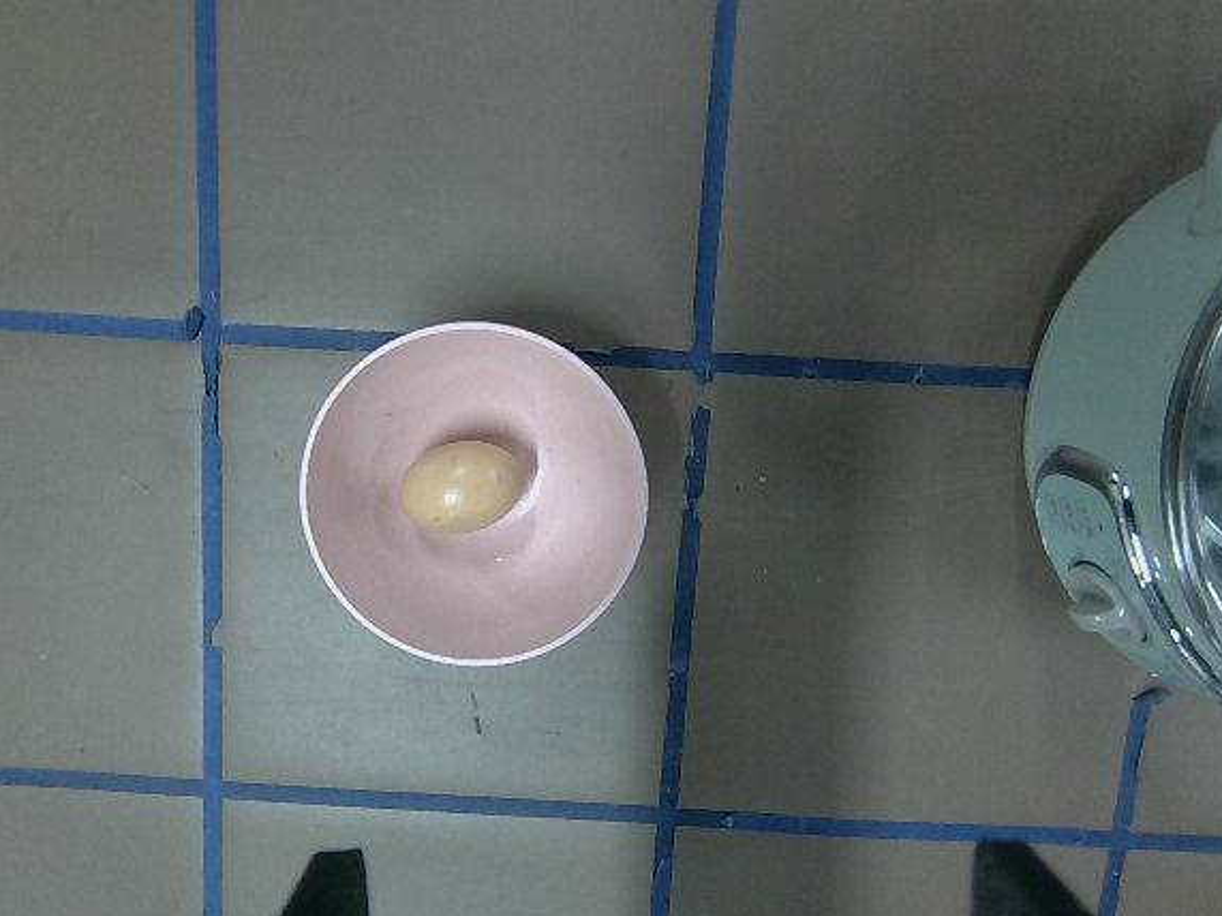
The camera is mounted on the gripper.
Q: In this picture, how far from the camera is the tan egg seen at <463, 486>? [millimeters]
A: 454mm
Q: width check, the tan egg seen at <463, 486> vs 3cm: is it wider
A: Yes
